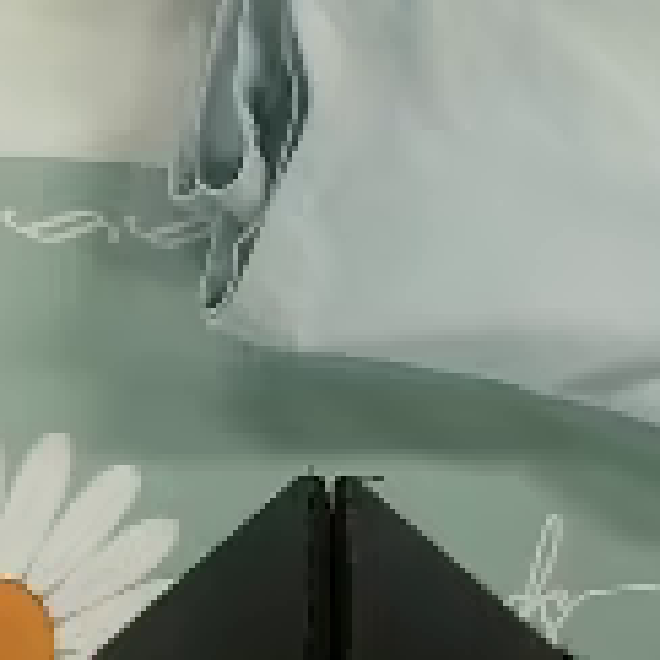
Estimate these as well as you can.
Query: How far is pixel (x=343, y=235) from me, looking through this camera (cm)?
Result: 39.4 cm
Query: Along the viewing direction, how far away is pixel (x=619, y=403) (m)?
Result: 0.437 m
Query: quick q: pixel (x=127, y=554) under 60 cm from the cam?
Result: Yep
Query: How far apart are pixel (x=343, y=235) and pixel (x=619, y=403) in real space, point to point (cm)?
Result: 11.6 cm
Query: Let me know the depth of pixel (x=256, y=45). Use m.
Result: 0.384 m
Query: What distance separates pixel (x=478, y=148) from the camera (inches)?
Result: 16.4 in
